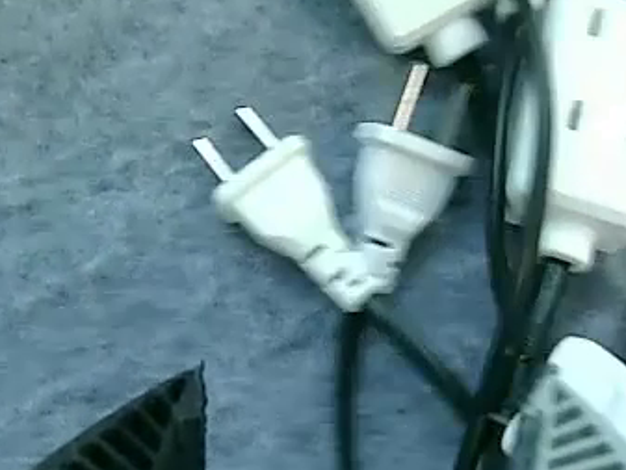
Question: the two-prong plug at column 283, row 195 further than 9 centimeters from cam
Answer: yes

Question: Estimate depth: the round plug at column 404, row 175.
Answer: 18.1 centimeters

Question: Which of these two is further from the camera: the spot at pixel column 292, row 409, the spot at pixel column 171, row 409?
Answer: the spot at pixel column 292, row 409

Question: Could you tell me how far apart the round plug at column 404, row 175 and the two-prong plug at column 283, row 195 really are?
Answer: 2.6 centimeters

Question: Answer this for the image: the spot at pixel column 625, row 145 closer to the camera than the spot at pixel column 294, row 45?
Answer: yes

Question: Can you tell how far the spot at pixel column 404, row 97 is from the camera?
Answer: 19.0 centimeters

Question: From this vantage point, how far off is the spot at pixel column 227, row 378?
Answer: 18.9 centimeters

